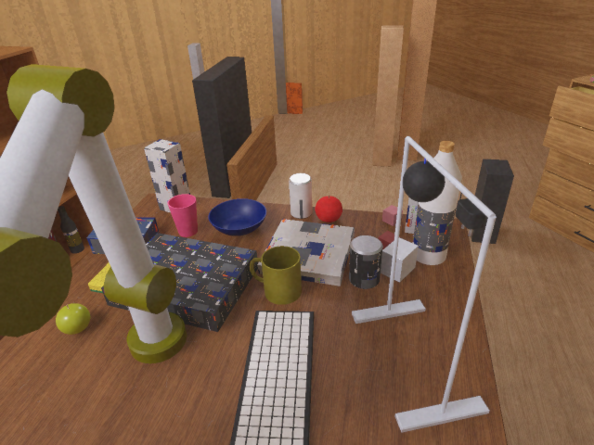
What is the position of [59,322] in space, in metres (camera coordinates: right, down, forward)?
(-0.499, 0.210, 0.903)

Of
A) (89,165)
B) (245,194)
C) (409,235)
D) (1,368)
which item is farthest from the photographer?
(245,194)

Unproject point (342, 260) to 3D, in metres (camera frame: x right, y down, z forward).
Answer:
(0.114, 0.096, 1.065)

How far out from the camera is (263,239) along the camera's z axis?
3.954ft

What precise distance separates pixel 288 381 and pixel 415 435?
0.237 meters

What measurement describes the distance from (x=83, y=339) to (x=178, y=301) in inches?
8.57

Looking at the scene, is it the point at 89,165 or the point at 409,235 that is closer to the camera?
the point at 89,165

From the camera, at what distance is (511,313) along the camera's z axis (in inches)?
77.73

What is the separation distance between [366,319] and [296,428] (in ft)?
0.954

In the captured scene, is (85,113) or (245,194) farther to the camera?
(245,194)

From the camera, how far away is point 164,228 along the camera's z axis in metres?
1.271

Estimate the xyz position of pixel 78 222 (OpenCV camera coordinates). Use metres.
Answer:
(-1.029, -0.002, 2.021)

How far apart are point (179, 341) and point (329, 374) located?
0.311 meters

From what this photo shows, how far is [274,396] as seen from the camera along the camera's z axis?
776 millimetres

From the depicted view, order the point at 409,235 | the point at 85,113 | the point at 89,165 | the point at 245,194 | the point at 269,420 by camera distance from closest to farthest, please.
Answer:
the point at 85,113 → the point at 89,165 → the point at 269,420 → the point at 409,235 → the point at 245,194

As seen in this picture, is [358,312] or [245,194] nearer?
[358,312]

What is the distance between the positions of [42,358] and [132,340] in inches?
7.74

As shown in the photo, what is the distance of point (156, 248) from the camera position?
109.2 cm

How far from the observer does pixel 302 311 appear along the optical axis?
3.110ft

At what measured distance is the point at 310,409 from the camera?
2.508 feet

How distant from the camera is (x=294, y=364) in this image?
0.828 meters

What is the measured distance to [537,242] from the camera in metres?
2.413

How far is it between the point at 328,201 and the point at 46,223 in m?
0.863
